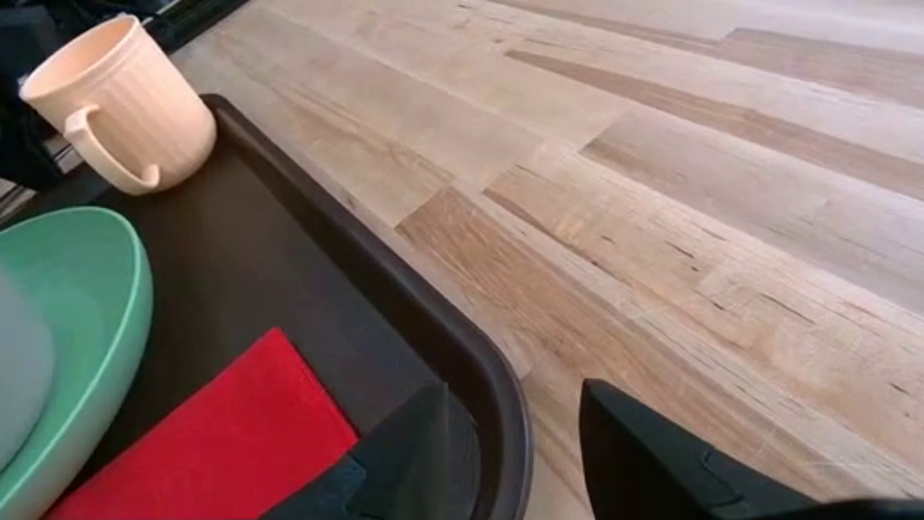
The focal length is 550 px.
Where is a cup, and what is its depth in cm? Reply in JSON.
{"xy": [109, 91], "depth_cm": 32.9}
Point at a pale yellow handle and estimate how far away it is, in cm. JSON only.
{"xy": [135, 184], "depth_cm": 35.7}
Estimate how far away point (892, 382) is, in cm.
16.3
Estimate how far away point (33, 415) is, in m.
0.27
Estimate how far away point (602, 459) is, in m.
0.09
